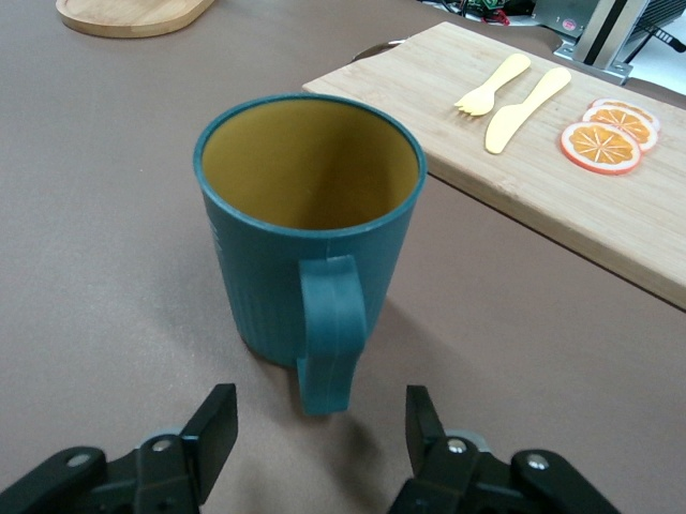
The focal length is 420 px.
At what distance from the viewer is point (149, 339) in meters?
0.20

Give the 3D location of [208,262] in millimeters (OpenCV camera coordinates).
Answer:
(-78, 1, 235)

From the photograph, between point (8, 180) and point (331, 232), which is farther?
point (8, 180)

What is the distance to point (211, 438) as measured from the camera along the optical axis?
12.9 centimetres

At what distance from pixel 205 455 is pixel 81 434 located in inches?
3.25

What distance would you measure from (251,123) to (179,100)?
8.50 inches

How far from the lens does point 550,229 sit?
26.9 cm

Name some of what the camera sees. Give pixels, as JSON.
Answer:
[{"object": "cup", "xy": [307, 230]}]

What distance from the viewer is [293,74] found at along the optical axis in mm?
392

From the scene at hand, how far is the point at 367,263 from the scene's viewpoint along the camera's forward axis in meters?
0.14

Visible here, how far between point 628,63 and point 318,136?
487mm

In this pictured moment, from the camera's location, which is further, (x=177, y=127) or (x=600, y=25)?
(x=600, y=25)

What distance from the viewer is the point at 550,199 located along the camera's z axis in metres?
0.27

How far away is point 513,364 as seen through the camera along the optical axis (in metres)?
0.21

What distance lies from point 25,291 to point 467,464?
225mm

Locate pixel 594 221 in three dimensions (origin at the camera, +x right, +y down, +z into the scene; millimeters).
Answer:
(159, -26, 264)

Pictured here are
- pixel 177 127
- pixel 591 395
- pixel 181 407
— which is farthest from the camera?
pixel 177 127

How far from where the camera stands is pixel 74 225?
24.4 cm
